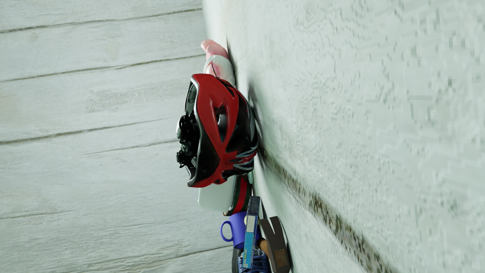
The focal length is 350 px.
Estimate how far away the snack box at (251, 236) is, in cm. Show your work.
Edges: (254, 196), (246, 268)
Actual span ≈ 17.1 cm
Span in the image = √((254 − 246)² + (268 − 196)²) = 72 px
Distance = focal length × actual span ÷ span in the image = 350 × 17.1 ÷ 72 = 83.1 cm
